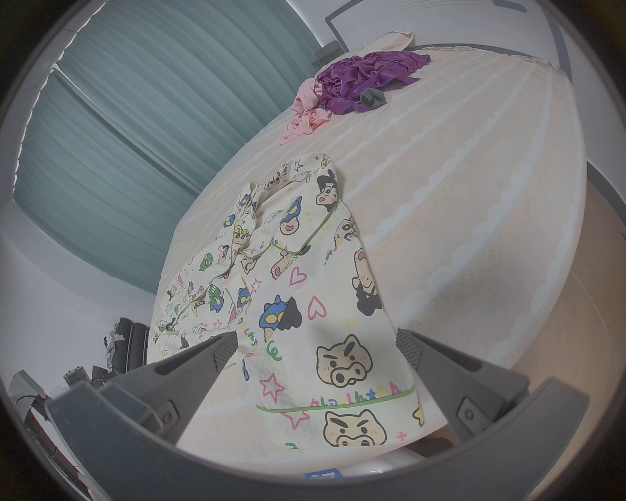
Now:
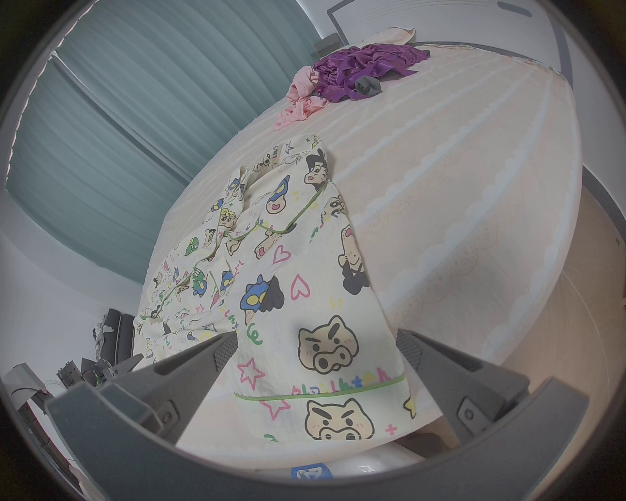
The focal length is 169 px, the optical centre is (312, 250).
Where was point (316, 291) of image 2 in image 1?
[332, 311]
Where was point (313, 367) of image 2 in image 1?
[330, 381]
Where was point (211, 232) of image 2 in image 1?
[225, 248]
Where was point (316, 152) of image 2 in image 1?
[326, 172]
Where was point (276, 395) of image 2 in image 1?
[296, 407]
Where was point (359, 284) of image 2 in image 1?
[372, 306]
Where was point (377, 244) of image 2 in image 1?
[388, 266]
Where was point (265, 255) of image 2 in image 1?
[281, 276]
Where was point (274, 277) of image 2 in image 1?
[291, 298]
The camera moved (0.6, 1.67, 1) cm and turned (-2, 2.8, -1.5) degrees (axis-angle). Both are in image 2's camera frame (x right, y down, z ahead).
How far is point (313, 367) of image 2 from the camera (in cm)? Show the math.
Match in image 1: (330, 381)
Lens distortion: too large to triangulate
Depth by eye ≈ 11.4 cm
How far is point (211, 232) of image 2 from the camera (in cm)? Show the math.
Match in image 1: (225, 248)
Lens distortion: too large to triangulate
Depth by eye ≈ 31.3 cm
